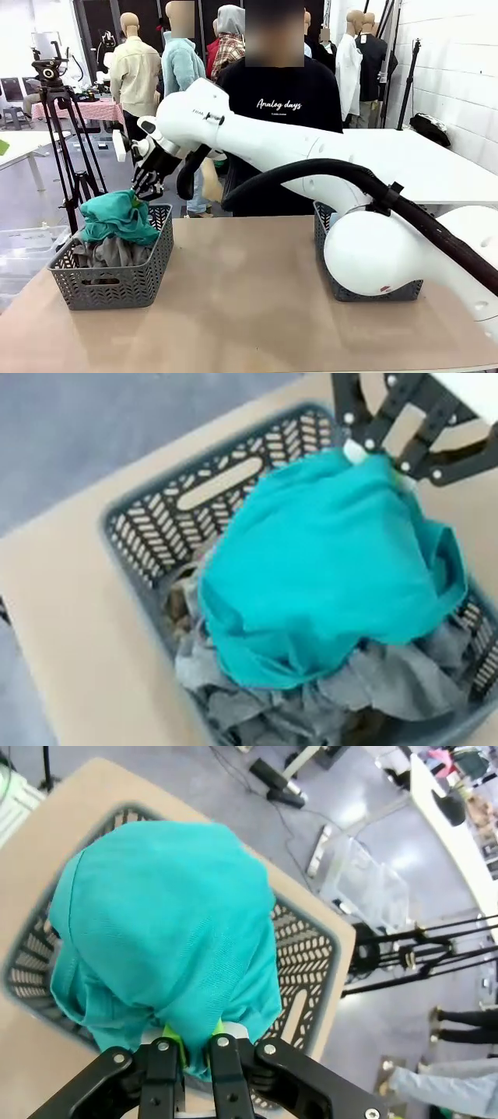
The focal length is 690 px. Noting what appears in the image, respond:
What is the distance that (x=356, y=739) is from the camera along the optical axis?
558mm

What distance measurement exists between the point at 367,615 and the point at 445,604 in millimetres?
60

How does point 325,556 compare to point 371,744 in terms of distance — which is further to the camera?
point 371,744

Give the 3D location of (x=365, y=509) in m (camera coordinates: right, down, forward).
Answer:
(0.064, -0.028, 0.377)

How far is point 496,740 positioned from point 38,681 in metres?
0.42

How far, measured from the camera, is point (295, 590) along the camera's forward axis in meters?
0.39

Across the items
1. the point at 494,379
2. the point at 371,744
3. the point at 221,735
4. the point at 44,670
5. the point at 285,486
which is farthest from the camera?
the point at 44,670

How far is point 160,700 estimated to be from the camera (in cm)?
61.0

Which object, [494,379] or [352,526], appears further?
[352,526]

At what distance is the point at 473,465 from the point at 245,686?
0.667 ft

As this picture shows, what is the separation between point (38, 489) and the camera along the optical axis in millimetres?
1856

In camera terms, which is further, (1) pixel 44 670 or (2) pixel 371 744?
(1) pixel 44 670

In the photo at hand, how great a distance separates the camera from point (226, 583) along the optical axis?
414 millimetres

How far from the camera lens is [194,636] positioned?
19.48 inches

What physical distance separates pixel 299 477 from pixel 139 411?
62.46 inches

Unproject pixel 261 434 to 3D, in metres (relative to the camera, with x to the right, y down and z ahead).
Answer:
(0.011, -0.106, 0.582)

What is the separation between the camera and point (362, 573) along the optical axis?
37.1cm

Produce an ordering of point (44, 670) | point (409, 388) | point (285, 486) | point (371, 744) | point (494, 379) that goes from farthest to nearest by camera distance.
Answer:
point (44, 670) → point (371, 744) → point (285, 486) → point (409, 388) → point (494, 379)

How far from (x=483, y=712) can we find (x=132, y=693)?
318 millimetres

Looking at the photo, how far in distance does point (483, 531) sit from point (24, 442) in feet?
5.31

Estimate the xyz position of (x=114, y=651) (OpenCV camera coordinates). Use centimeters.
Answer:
(-12.6, 8.6, 63.9)

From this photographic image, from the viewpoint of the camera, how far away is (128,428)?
189.5 cm

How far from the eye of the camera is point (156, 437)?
6.110ft
